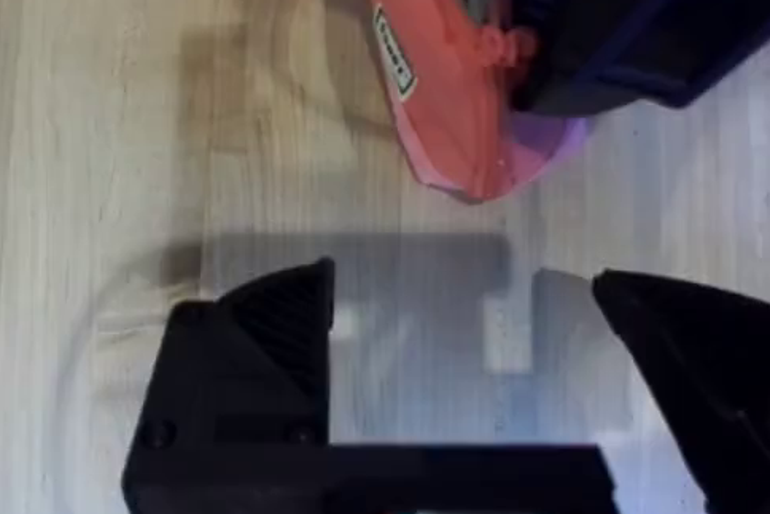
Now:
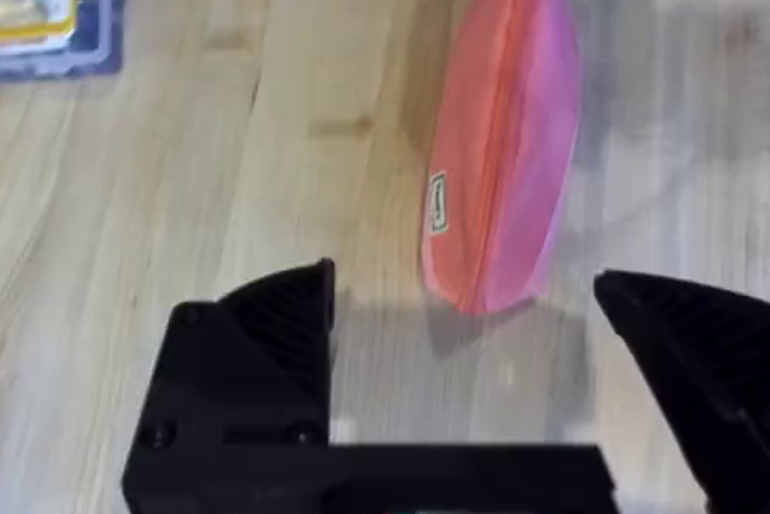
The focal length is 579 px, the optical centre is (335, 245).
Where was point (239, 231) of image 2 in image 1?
[34, 91]
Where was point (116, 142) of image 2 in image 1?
out of view
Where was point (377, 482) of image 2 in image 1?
on the gripper
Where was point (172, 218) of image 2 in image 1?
out of view
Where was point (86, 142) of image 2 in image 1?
out of view
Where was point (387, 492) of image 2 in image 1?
on the gripper
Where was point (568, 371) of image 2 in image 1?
[521, 225]
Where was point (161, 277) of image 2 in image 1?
out of view
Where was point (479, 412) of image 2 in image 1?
[410, 298]
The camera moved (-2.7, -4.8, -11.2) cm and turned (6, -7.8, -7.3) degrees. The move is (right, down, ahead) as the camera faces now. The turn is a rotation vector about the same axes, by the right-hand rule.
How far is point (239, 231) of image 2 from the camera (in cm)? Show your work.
Same point in image 1: (34, 91)
Lens distortion: small
With the camera's turn undone = (34, 91) rotated by (-6, 7.8, 7.3) degrees = (150, 132)
Parallax in y = 132 - 231 = -99 px
Pixels from centre = 132 - 245 = -113 px
Depth = (focal length × move down - pixels from centre × move ahead) / parallax = (579 × (-4.8) - (-113) × (-11.2)) / (-99) = (-2779.2 - 1265.6) / (-99) = -4044.8 / (-99) = 40.9 cm
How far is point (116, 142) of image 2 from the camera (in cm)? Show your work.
Same point in image 1: out of view, so can't triangulate
Depth by eye ≈ 43.3 cm
